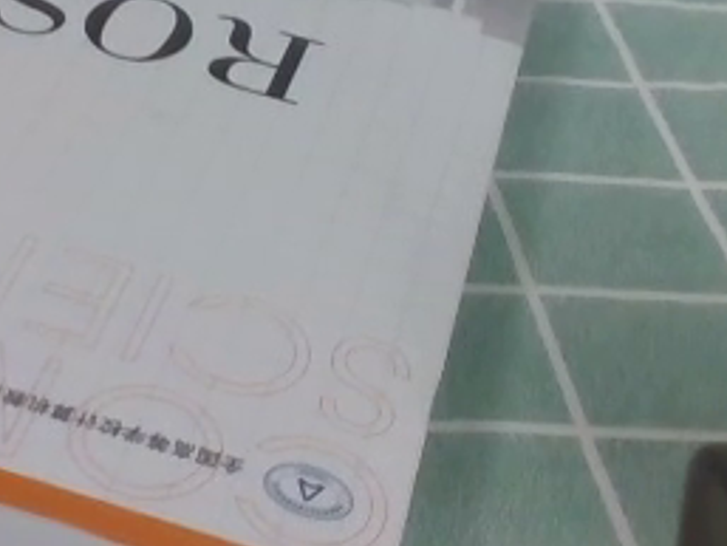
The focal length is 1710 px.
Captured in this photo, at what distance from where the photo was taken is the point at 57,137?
1.091ft

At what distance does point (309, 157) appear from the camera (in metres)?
0.345

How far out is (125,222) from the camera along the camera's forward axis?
317 mm

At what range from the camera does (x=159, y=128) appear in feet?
1.121

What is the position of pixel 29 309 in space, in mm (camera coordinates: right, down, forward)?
(-58, 7, 294)

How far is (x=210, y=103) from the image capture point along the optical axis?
0.351m

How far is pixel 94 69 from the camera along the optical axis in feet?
1.156

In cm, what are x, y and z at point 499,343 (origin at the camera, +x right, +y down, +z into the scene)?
(2.6, 1.4, 33.8)

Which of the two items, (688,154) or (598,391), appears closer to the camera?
(598,391)

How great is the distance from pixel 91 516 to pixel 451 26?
0.174m

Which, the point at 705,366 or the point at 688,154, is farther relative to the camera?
the point at 688,154

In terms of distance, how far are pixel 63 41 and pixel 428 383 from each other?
0.380ft

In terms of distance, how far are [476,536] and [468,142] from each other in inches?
3.72

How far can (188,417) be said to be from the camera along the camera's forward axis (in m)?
0.283

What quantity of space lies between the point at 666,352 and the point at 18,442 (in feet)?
0.451

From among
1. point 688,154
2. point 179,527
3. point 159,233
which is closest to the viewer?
point 179,527

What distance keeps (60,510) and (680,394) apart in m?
0.132

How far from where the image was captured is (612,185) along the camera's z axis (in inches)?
15.18

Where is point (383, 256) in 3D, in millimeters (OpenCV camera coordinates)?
(4, -3, 326)

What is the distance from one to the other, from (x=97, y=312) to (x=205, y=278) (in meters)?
0.023

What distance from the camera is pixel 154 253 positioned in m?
0.312

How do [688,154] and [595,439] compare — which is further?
[688,154]

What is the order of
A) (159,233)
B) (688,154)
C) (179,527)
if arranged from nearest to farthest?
(179,527) → (159,233) → (688,154)
